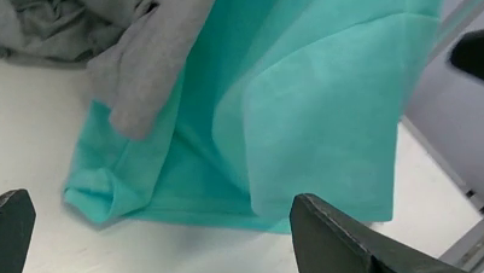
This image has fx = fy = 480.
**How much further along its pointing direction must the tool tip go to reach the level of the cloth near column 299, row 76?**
159 mm

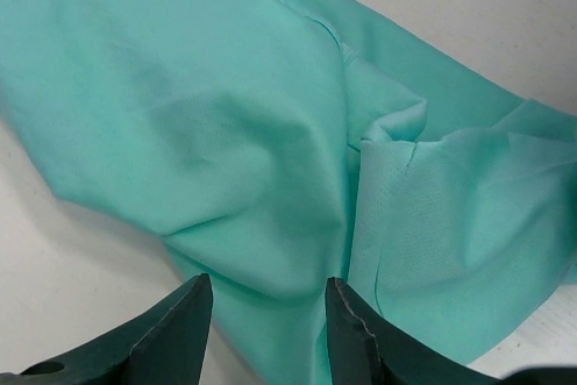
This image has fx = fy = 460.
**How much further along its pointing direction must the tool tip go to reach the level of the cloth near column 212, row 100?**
92 mm

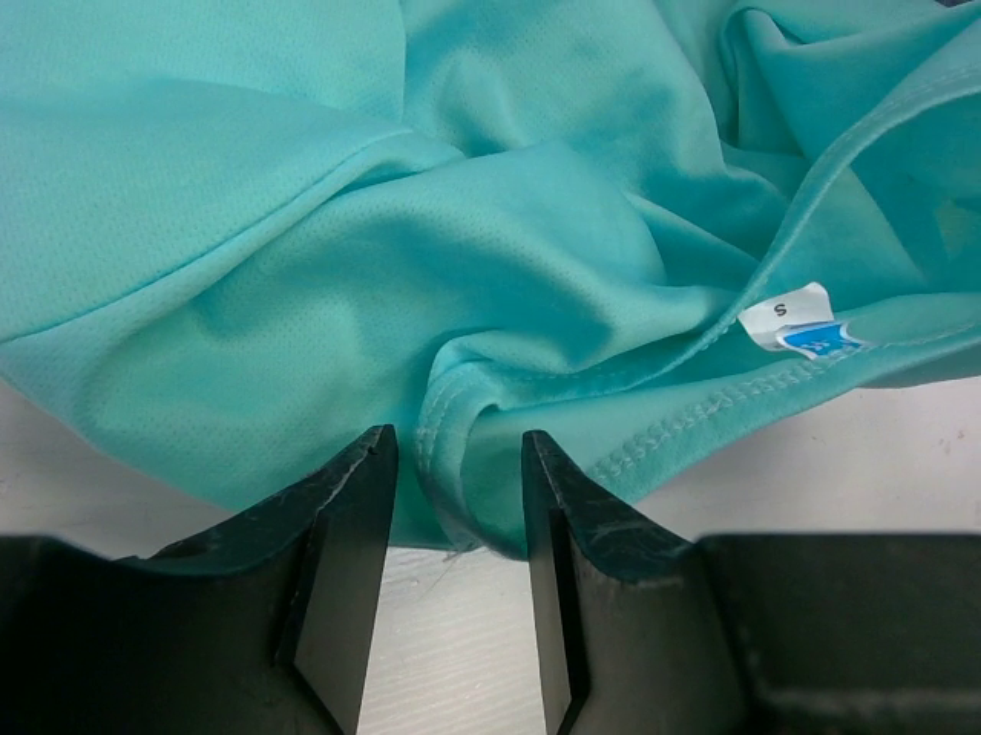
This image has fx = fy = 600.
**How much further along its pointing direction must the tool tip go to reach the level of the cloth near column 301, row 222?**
25 mm

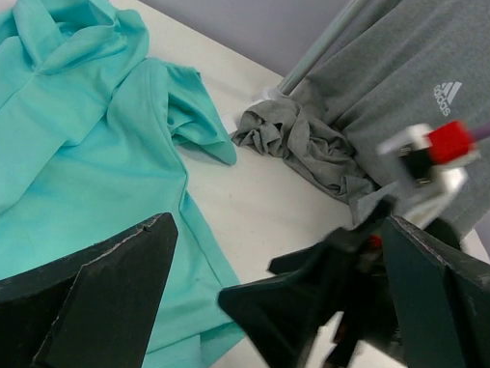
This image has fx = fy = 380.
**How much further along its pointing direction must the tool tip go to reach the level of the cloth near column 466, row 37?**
344 mm

